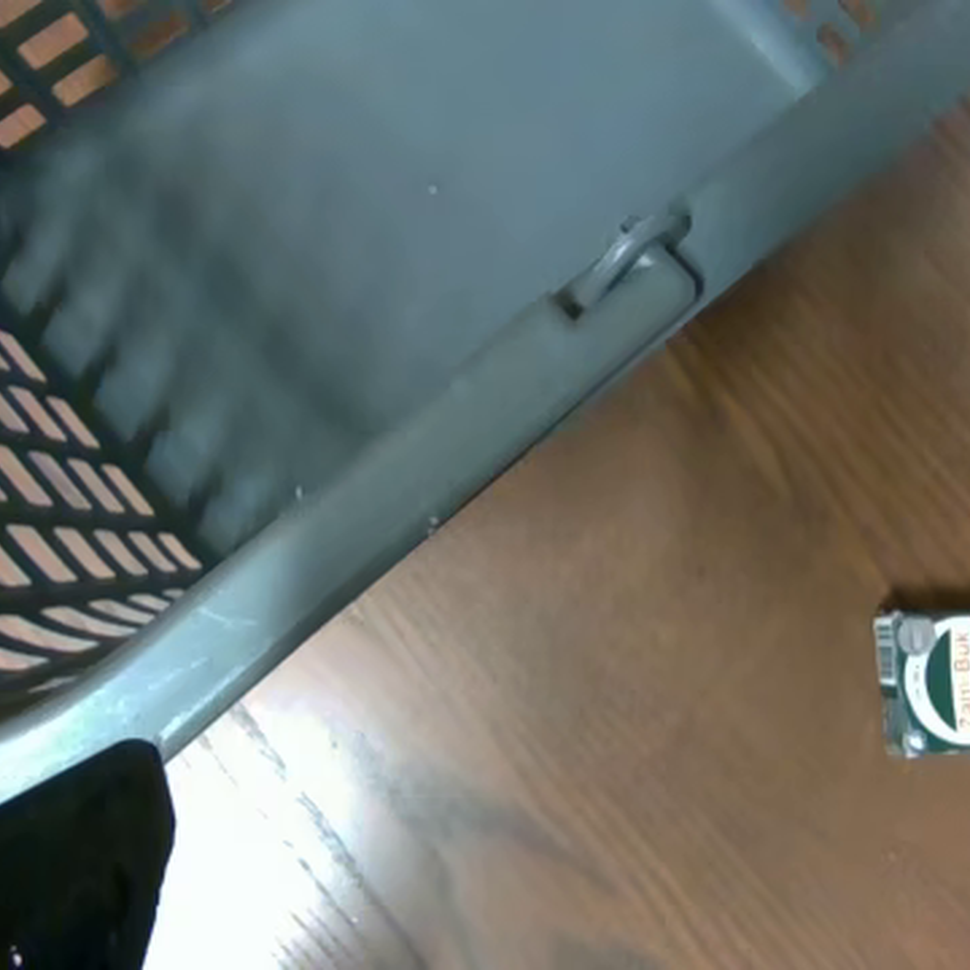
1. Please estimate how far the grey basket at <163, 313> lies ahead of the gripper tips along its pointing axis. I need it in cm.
31.4
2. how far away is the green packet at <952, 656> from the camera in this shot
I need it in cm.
38.5
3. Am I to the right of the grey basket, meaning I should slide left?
Yep
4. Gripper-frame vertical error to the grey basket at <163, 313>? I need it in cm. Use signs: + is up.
-3.0
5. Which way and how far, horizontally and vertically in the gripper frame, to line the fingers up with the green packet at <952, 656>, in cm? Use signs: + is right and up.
(+16.2, -16.4)
